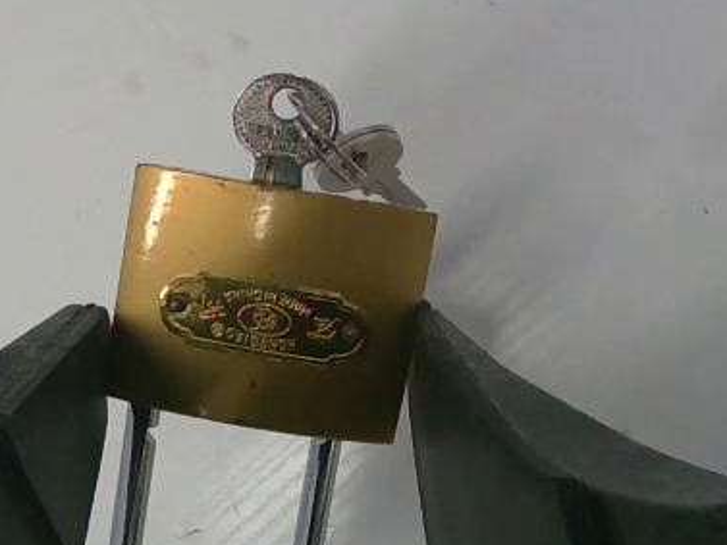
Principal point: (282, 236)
Question: Could you estimate the x, y, z coordinates of the brass padlock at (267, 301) relative to the camera? I'd like them in centimetres, and the axes are x forward, y right, z down.
Answer: 13.4, -0.3, 1.2

Question: Estimate where the key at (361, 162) is relative to the camera in 3D, returning x, y, z in centimetres with axes x forward, y right, z down.
Answer: 14.6, 1.5, -1.4

